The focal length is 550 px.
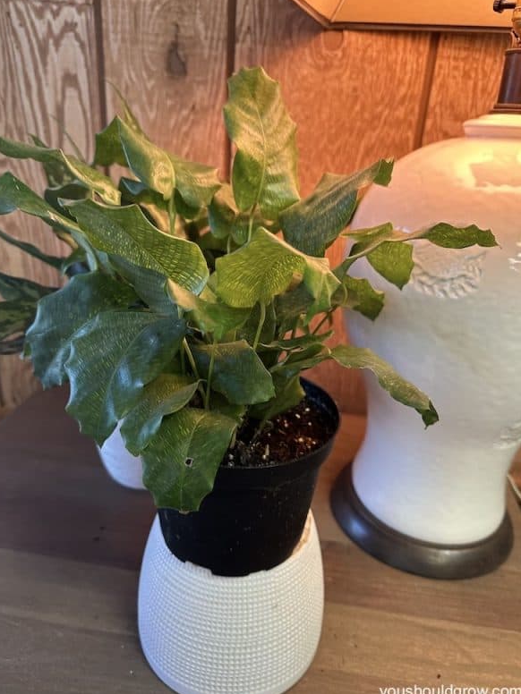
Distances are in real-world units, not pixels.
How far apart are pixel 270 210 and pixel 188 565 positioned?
0.33 metres

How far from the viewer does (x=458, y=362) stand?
55 centimetres

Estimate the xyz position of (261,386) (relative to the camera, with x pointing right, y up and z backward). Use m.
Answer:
(0.00, -0.03, -0.38)

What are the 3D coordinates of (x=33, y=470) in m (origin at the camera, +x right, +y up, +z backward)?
(-0.33, -0.18, -0.80)

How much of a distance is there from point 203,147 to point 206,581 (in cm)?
63

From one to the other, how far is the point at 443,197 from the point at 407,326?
131 millimetres

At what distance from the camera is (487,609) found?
624mm

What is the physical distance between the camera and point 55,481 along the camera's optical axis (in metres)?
0.78

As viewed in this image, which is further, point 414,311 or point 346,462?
point 346,462

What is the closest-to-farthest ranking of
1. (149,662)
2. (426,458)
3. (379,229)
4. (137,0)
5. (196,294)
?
1. (196,294)
2. (379,229)
3. (149,662)
4. (426,458)
5. (137,0)

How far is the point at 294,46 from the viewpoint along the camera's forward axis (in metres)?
0.78

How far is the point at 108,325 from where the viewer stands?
38cm

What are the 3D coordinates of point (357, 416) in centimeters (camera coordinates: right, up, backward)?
(17, -13, -99)

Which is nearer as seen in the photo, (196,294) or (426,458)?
(196,294)

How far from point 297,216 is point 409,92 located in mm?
474

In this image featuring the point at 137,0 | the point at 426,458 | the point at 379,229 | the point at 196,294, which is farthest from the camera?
the point at 137,0

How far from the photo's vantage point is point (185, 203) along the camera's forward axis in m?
0.50

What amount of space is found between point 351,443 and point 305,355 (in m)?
0.48

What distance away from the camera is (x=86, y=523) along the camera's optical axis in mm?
708

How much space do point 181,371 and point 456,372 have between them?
0.28 metres

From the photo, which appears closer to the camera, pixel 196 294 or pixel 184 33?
pixel 196 294

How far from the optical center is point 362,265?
0.60 metres

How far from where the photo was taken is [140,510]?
74 cm
